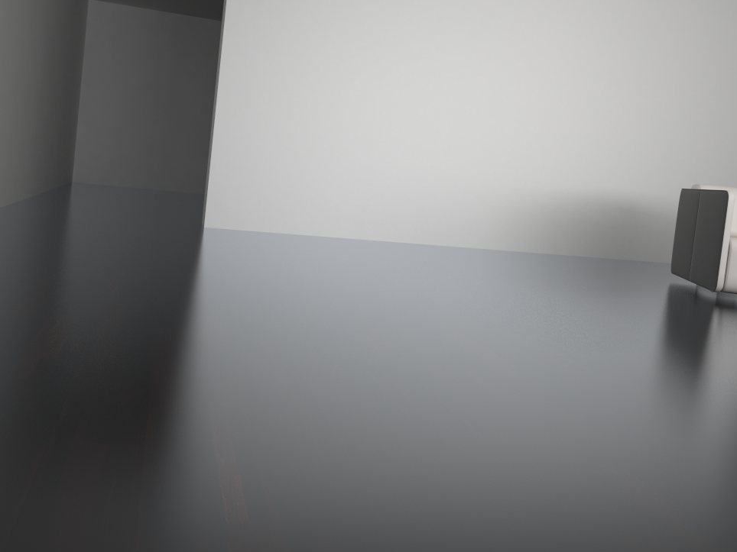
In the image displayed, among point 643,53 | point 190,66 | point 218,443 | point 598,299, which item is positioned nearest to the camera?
point 218,443

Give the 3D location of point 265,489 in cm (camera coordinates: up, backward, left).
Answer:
(-36, -118, 17)

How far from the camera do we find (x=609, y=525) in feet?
3.90

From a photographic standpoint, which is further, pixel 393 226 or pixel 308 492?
pixel 393 226

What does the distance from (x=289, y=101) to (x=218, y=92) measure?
524 millimetres

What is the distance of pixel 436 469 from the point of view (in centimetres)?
133

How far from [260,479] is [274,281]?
1.92 m

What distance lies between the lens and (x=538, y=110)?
5.53 meters

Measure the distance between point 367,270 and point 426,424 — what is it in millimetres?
2202

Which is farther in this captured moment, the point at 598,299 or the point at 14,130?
the point at 14,130

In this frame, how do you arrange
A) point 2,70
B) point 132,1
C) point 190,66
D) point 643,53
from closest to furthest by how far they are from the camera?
point 2,70 → point 643,53 → point 132,1 → point 190,66

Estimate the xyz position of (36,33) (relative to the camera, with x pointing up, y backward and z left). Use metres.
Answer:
(1.95, -5.23, 2.68)

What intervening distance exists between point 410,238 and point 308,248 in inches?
49.7

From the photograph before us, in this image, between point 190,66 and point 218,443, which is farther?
point 190,66

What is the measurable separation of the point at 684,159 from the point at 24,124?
5638mm

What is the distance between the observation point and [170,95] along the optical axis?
8.40 meters

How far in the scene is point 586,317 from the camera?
10.0ft

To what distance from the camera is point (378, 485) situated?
1.23 metres

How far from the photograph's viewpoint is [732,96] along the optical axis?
6060mm

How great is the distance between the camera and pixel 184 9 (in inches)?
312

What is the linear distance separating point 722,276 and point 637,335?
1.60 m

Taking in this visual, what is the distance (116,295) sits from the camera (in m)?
2.47

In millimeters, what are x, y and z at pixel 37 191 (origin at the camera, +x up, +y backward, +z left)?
(769, -6052, 3007)
